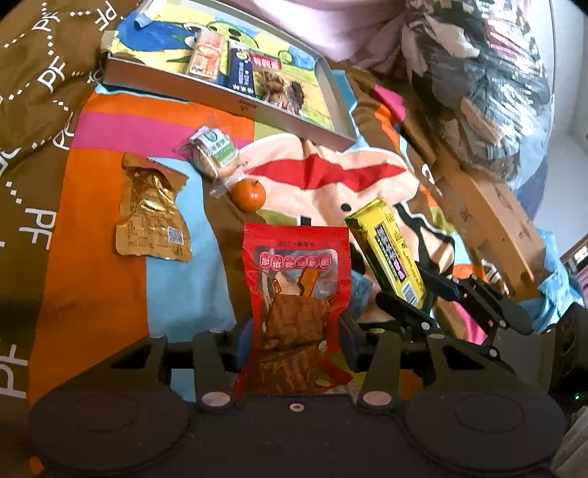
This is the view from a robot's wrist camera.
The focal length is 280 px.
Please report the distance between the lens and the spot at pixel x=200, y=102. Around 256mm.
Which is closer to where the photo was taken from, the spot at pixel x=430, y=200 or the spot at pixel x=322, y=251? The spot at pixel x=322, y=251.
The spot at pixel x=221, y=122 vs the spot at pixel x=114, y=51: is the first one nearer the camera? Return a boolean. False
